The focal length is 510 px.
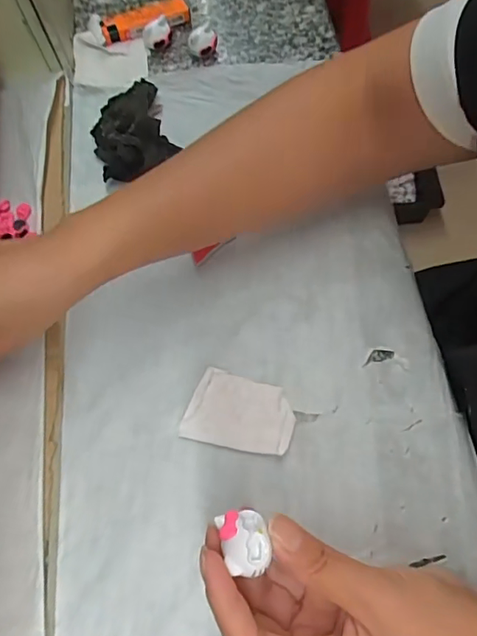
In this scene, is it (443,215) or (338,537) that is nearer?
(338,537)

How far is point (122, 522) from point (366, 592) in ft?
0.484

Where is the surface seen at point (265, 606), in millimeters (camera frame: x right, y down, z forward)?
(12, 128, 229)

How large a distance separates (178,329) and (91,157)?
0.169m

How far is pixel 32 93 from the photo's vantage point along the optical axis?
0.397m

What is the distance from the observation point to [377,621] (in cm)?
19.8

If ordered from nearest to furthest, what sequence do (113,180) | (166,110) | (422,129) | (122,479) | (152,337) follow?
(422,129) → (122,479) → (152,337) → (113,180) → (166,110)

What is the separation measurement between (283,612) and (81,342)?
0.193 meters

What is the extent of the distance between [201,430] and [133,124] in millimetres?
239

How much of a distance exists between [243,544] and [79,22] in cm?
47.9

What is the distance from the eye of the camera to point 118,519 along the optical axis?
0.294m

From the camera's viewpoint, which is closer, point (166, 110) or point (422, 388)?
point (422, 388)

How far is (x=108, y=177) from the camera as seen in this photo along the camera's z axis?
0.382 m

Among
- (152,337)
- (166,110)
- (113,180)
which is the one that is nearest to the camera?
(152,337)

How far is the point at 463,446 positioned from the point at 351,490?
0.073 meters

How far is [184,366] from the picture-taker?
0.325 m

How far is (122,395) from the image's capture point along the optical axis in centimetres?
32.1

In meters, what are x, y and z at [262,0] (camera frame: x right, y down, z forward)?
(0.022, -0.294, 0.471)

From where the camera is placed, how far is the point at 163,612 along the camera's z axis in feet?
0.897

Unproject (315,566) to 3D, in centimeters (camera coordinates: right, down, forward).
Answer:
(3.1, 10.0, 20.7)

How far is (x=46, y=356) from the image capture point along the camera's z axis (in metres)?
0.321

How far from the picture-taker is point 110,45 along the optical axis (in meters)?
0.449
